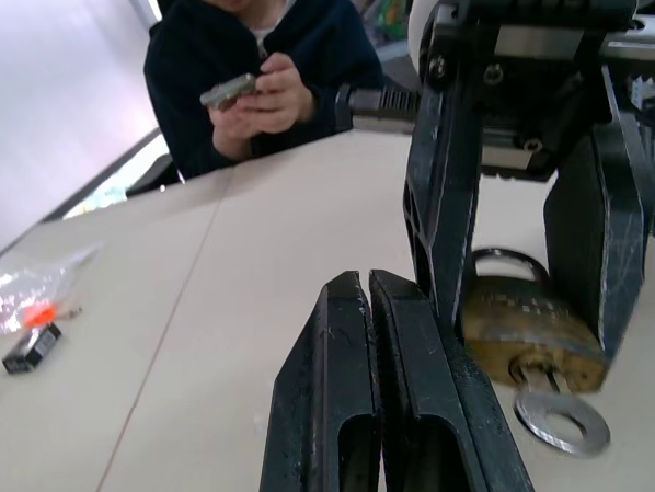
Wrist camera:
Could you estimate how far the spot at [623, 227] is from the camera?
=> It's roughly 94 mm from the lens.
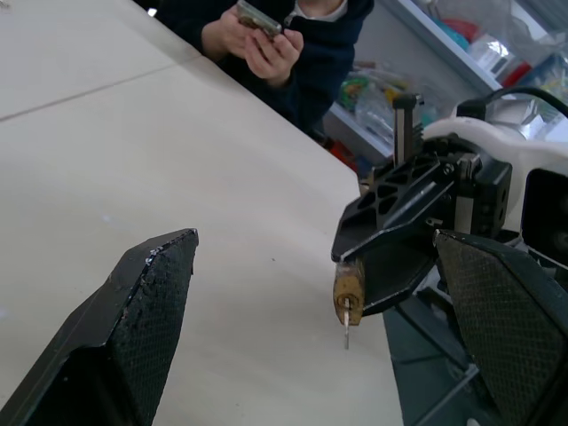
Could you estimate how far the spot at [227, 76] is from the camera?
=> It's roughly 687 mm from the lens.
